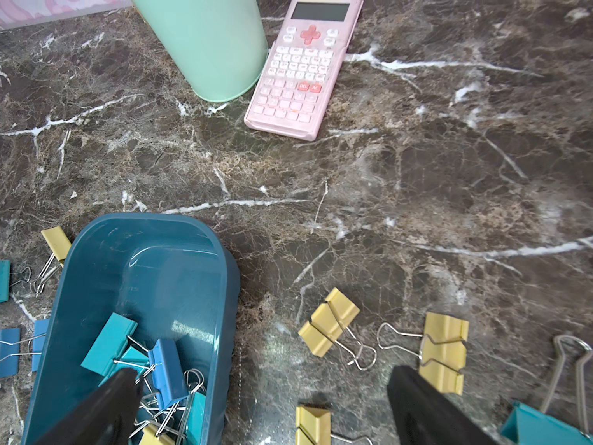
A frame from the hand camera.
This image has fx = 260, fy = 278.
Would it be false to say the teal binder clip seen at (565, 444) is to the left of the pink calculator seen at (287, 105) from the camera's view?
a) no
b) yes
b)
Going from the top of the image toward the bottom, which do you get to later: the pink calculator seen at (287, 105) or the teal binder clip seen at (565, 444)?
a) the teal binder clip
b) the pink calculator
a)
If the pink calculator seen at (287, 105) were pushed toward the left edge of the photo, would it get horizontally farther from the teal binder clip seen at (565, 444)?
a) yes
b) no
a)
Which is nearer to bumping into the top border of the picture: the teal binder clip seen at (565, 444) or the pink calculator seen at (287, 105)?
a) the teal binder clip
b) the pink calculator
b)
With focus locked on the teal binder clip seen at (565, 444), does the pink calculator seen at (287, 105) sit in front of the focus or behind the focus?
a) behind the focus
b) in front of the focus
a)
